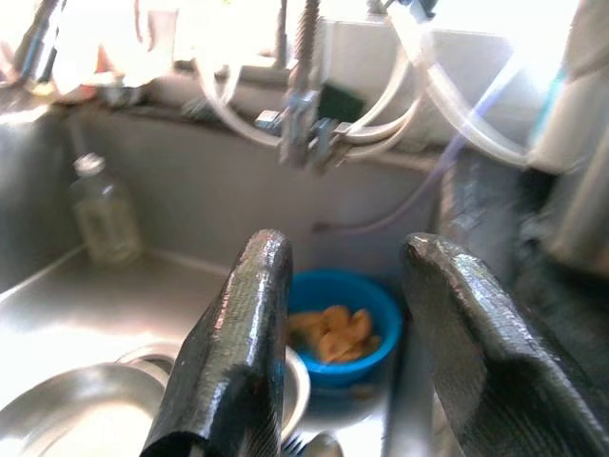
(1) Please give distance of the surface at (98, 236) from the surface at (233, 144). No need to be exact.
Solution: About 0.26 m
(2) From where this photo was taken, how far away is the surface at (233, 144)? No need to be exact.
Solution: About 0.48 m
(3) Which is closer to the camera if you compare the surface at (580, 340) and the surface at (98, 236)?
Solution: The surface at (580, 340)
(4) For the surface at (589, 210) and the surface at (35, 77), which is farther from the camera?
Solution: The surface at (35, 77)
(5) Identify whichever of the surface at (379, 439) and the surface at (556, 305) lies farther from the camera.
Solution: The surface at (379, 439)
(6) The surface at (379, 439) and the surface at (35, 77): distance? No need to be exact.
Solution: About 0.41 m
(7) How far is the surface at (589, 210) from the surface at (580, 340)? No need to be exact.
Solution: About 0.07 m
